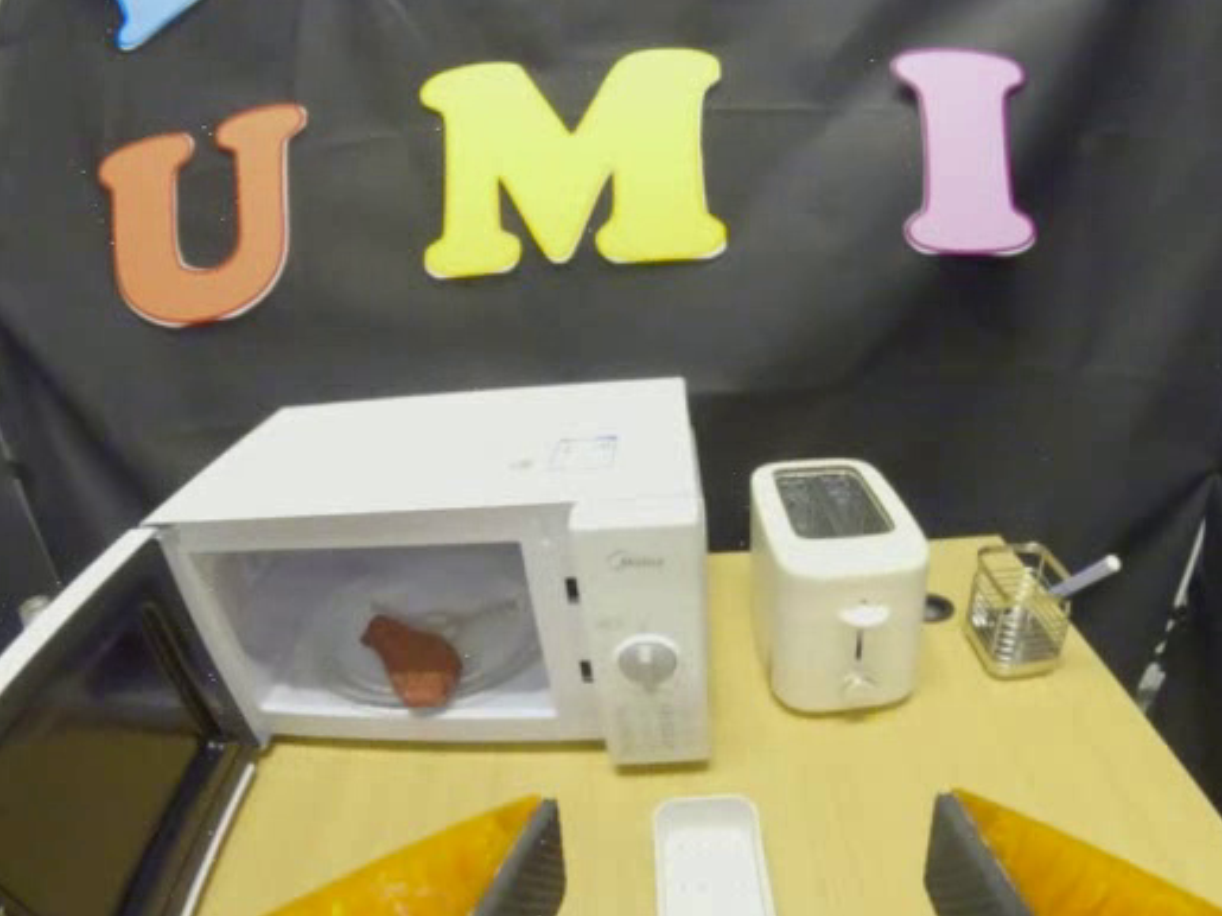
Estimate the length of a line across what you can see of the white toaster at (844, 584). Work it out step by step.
True size ≈ 13.7 cm
Endpoints: (755, 584), (924, 584)
Size in pixels = 924 − 755 = 169 px
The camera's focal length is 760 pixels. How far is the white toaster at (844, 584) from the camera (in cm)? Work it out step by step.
Distance from the camera = focal length × true size ÷ size in pixels = 760 × 13.7 ÷ 169 = 61.6 cm
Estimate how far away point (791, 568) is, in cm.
59.4
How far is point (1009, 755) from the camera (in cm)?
57.8
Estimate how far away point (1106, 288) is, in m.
0.879
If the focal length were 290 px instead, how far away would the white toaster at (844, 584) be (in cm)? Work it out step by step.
Distance from the camera = focal length × true size ÷ size in pixels = 290 × 13.7 ÷ 169 = 23.5 cm
